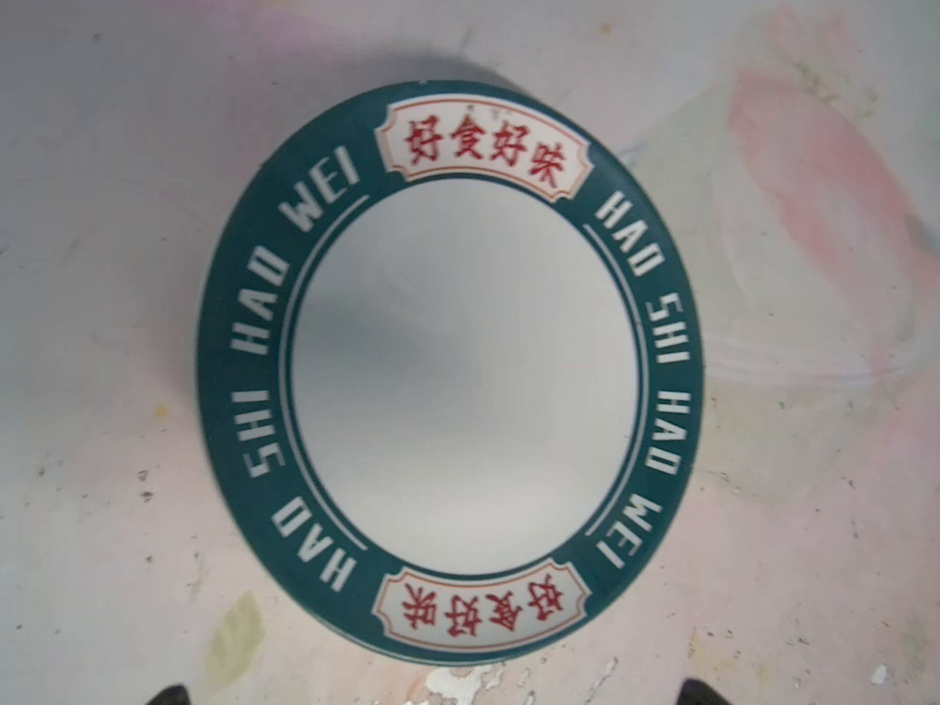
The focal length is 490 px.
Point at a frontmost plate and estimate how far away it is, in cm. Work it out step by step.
Position in the image: (451, 334)
Edge pixels: (198, 372), (702, 372)
Size in the image = 702 - 198 = 504 px
True size ≈ 18.2 cm
Depth = focal length × true size / size in the image = 490 × 18.2 / 504 = 17.7 cm
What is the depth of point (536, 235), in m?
0.189
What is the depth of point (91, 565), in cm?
15.9
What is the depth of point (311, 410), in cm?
16.6
